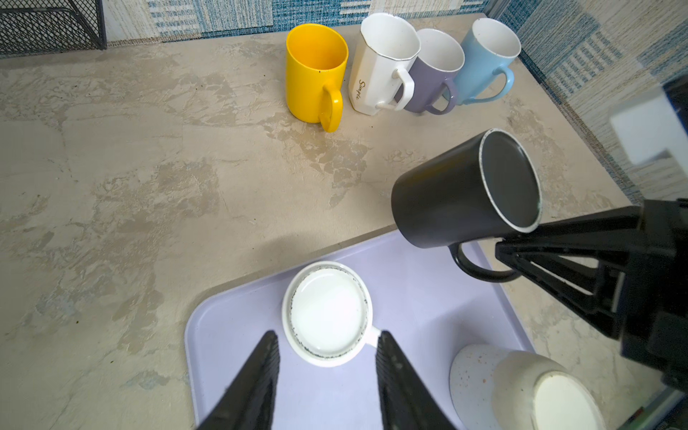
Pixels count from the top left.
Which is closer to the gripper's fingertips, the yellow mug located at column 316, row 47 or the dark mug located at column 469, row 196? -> the dark mug
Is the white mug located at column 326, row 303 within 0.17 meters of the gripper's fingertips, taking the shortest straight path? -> yes
